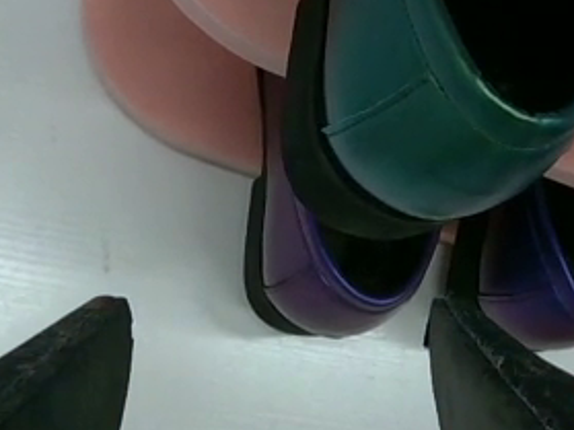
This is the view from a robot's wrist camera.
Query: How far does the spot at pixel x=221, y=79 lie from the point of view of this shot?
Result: 462 mm, roughly.
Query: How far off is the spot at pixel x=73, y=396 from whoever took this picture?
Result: 112 mm from the camera.
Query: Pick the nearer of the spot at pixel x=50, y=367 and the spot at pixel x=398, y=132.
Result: That's the spot at pixel x=50, y=367.
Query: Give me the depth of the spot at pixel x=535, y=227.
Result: Approximately 414 mm.
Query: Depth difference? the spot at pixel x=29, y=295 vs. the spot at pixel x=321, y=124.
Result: Around 183 mm deeper.
